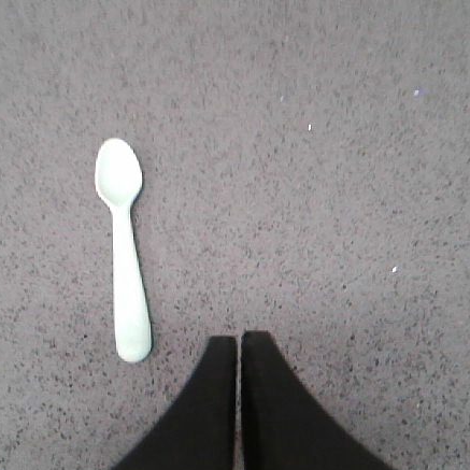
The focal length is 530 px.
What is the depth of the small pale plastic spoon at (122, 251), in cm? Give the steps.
True span ≈ 15.8 cm
Edge pixels: (116, 138), (129, 362)
Apparent span = sqrt((129 - 116)^2 + (362 - 138)^2) = 224 px
Distance = focal length * true span / apparent span = 530 * 15.8 / 224 = 37.4 cm
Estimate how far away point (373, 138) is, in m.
0.391
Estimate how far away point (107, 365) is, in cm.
32.9
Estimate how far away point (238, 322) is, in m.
0.337
